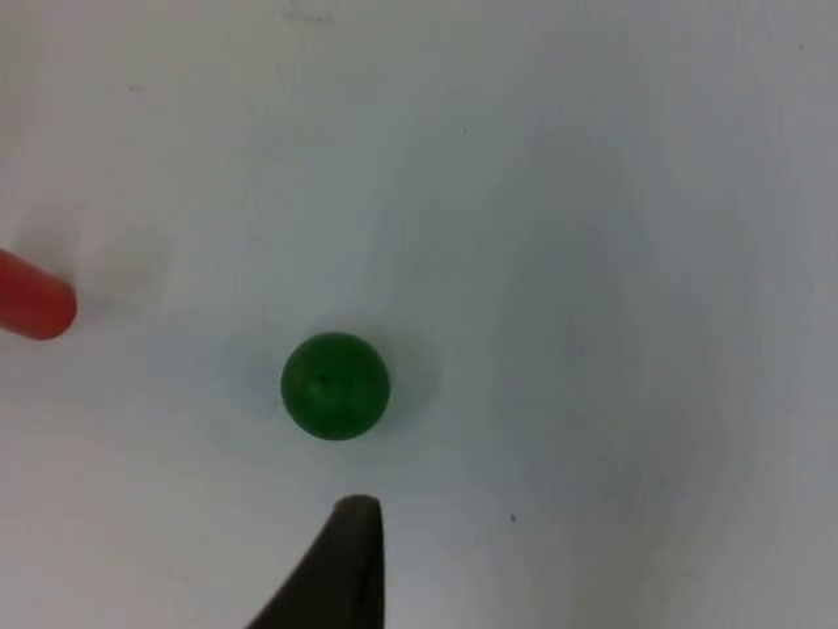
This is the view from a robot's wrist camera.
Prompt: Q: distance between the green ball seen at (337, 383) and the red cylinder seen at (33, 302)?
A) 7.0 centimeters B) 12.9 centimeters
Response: B

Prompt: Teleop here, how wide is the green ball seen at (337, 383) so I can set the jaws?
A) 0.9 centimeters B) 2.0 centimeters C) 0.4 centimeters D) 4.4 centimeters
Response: D

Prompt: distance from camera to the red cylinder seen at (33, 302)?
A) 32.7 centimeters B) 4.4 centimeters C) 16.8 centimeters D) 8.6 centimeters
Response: A

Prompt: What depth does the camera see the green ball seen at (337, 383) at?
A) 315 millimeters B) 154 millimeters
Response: A

